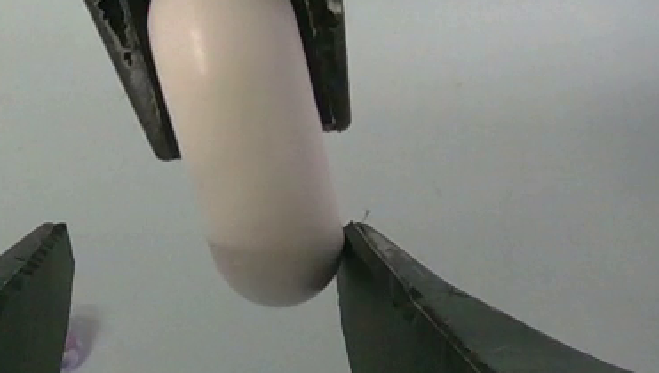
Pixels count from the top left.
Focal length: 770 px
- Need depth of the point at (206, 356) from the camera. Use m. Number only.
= 0.426
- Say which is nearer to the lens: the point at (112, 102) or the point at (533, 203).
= point at (112, 102)
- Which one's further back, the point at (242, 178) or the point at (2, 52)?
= point at (2, 52)
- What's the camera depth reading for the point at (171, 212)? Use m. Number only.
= 0.431
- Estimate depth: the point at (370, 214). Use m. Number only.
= 0.468
